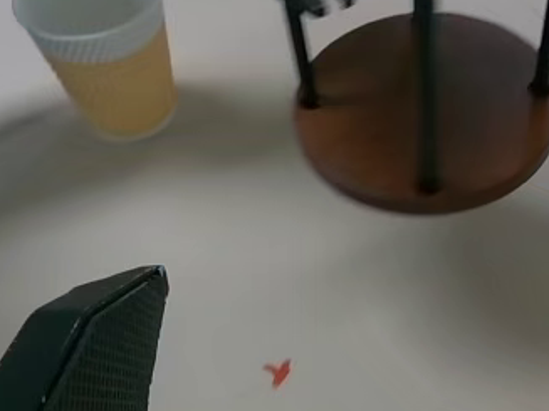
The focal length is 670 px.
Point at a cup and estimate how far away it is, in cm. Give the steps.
Pixel: (91, 7)
Opposite edges: (58, 76), (162, 5)
Apparent span = √((162 − 58)² + (76 − 5)²) = 126 px
Actual span ≈ 6.6 cm
Distance from the camera = focal length × actual span / apparent span = 670 × 6.6 / 126 = 35.1 cm
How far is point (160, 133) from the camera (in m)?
0.389
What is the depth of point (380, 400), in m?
0.296
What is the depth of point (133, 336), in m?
0.087
